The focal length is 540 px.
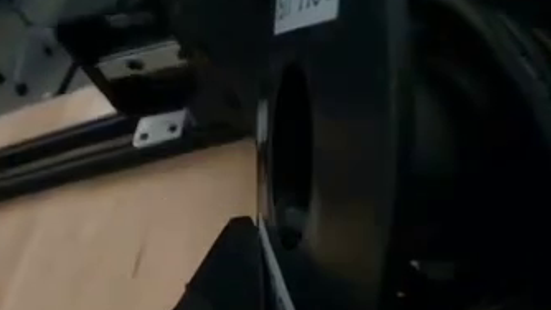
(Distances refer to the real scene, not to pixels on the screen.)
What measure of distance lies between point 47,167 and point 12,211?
0.190 feet

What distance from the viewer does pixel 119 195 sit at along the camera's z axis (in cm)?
48.7

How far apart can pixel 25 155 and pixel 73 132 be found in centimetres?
6.7

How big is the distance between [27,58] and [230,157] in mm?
2846

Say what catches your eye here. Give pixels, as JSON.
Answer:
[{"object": "labelled disc", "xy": [330, 104]}]

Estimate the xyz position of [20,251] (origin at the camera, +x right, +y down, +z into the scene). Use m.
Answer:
(-0.240, 0.091, 0.479)

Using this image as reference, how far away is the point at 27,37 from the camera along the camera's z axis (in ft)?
9.712

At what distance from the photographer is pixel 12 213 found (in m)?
0.526

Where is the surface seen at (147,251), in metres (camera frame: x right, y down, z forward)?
(-0.103, 0.078, 0.420)

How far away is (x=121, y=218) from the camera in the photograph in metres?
0.462

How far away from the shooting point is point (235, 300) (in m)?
0.072

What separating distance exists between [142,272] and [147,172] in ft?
0.394

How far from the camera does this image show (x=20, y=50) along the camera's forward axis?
3178 mm

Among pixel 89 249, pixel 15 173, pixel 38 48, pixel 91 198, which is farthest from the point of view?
pixel 38 48

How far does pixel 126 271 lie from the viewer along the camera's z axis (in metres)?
0.411

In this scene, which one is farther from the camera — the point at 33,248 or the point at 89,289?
the point at 33,248

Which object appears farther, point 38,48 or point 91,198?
point 38,48

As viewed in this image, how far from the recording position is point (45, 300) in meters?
0.419
